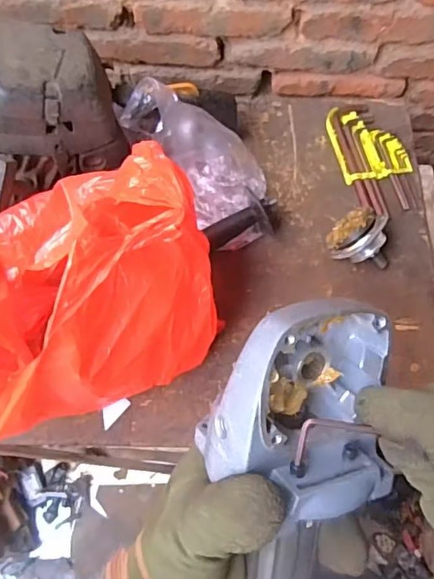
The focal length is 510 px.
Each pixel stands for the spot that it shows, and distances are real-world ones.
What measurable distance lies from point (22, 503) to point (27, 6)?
1.12 metres

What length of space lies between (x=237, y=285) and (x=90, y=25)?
1.579 ft

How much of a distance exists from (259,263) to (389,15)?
429mm

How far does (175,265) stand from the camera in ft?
1.49

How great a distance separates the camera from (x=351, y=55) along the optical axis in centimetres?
81.0

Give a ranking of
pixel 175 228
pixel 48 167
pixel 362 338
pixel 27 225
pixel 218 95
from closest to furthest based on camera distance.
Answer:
pixel 362 338, pixel 175 228, pixel 27 225, pixel 48 167, pixel 218 95

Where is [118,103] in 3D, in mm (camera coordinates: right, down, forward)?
(-113, -214, 578)

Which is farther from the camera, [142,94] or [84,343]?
[142,94]

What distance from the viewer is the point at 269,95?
0.91 m

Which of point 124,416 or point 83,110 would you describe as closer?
point 83,110

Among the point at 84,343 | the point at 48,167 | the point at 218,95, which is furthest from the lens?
the point at 218,95

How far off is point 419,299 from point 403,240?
0.260ft

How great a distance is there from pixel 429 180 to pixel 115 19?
518mm

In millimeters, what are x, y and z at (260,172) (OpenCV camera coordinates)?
(57, -153, 665)

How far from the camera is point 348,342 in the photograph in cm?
25.5

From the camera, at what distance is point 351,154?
2.199ft

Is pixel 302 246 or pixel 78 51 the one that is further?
pixel 302 246

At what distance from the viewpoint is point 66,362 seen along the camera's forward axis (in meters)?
0.40

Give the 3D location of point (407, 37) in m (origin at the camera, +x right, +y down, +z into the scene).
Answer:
(0.288, -0.381, 0.774)

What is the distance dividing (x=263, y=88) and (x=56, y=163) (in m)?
0.50

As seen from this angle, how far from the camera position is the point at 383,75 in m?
0.85

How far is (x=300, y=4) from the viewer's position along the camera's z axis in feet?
2.41

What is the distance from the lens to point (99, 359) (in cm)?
42.3
